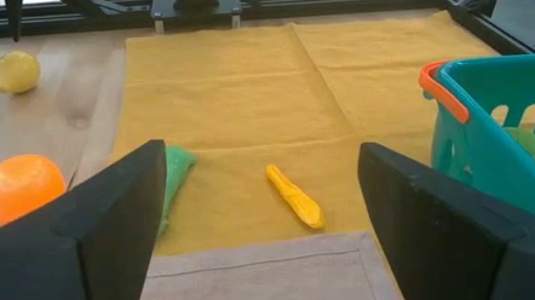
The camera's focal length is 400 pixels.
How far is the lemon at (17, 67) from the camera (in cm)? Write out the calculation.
Actual size ~ 4.3 cm
Opposite edges: (17, 51), (17, 92)
Apparent size = 92 - 51 = 41 px
Distance from the camera = focal length * actual size / apparent size = 400 * 4.3 / 41 = 42.0 cm
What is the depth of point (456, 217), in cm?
6.9
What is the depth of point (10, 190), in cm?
26.2
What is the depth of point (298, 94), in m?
0.408
